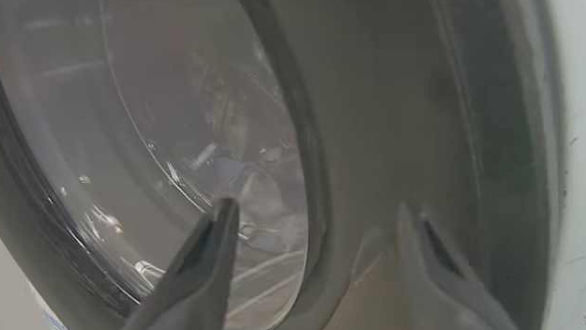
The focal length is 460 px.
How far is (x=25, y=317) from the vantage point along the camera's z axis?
72.3 centimetres

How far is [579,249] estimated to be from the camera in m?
0.133

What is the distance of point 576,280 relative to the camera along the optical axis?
0.138m

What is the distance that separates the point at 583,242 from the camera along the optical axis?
132mm

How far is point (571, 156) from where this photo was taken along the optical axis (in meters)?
0.123
